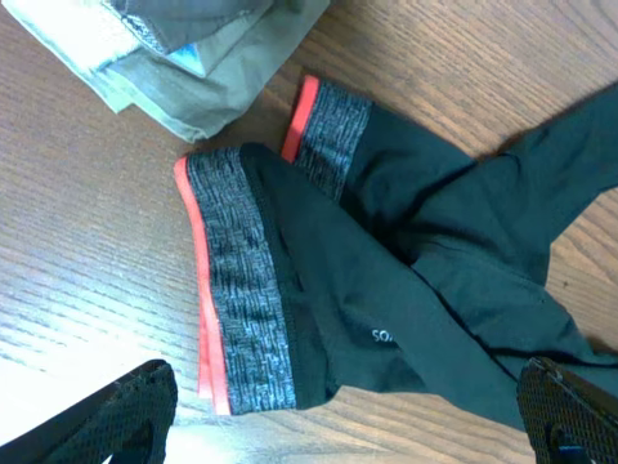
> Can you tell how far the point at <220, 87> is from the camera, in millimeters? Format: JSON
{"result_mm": 252}
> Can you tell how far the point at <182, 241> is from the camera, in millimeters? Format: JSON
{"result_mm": 255}
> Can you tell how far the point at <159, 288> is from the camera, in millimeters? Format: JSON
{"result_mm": 251}
